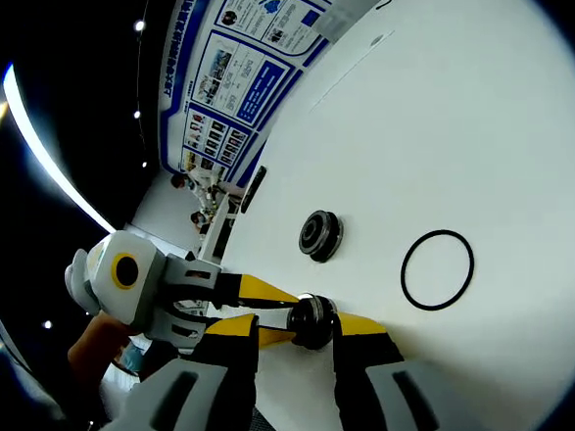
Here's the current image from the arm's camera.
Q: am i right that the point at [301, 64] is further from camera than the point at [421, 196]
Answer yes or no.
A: yes
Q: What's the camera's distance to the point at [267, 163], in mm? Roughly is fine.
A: 660
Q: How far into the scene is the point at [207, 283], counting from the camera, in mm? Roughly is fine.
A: 155
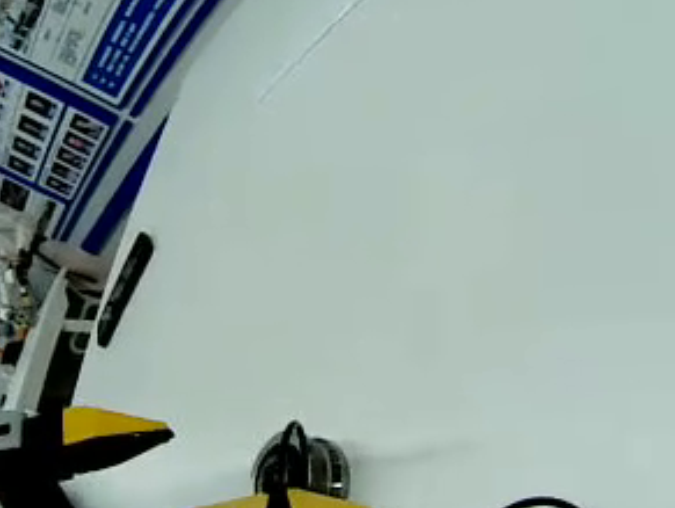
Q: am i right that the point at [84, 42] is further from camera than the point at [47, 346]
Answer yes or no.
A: yes
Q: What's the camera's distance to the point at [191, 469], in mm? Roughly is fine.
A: 270
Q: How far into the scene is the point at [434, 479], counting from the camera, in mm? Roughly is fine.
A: 144
